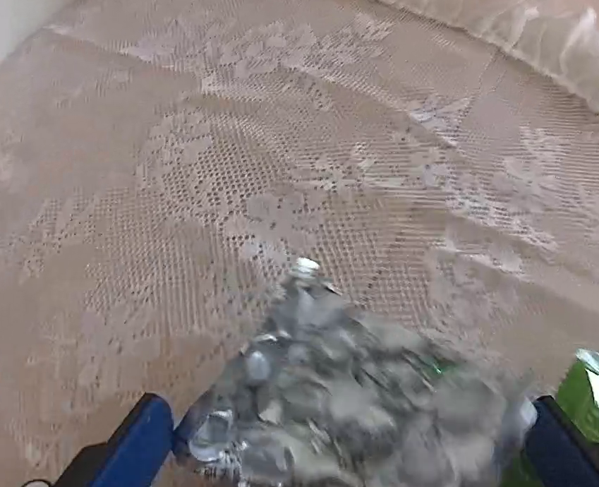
In this photo, of the spot at pixel <373, 108> and the spot at pixel <391, 277>, the one closer to the camera is the spot at pixel <391, 277>.
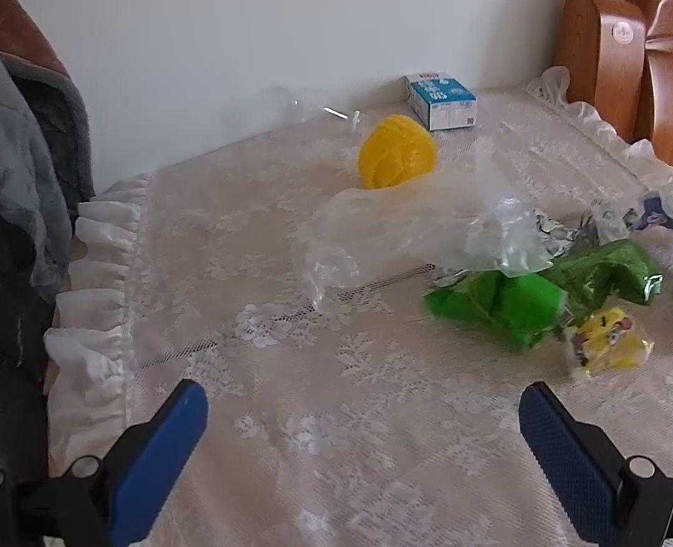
In this photo, of the spot at pixel <526, 481> and the spot at pixel <632, 9>, the one closer to the camera is the spot at pixel <526, 481>.
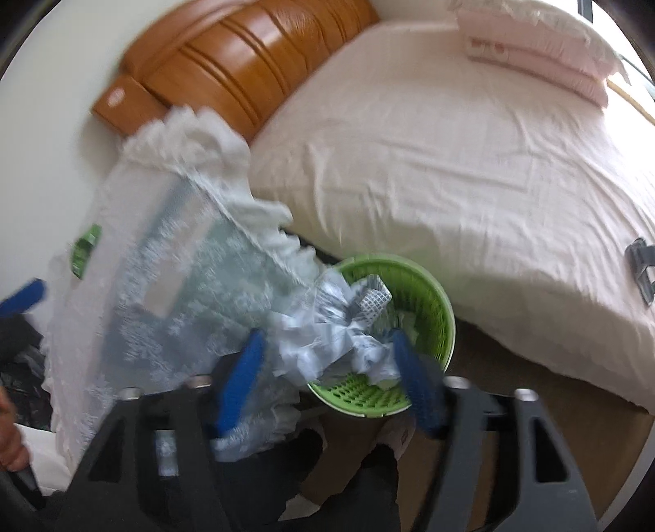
In this photo, of the spot at pixel <208, 312> and the spot at pixel <241, 75>, the one closer to the camera is the spot at pixel <208, 312>.
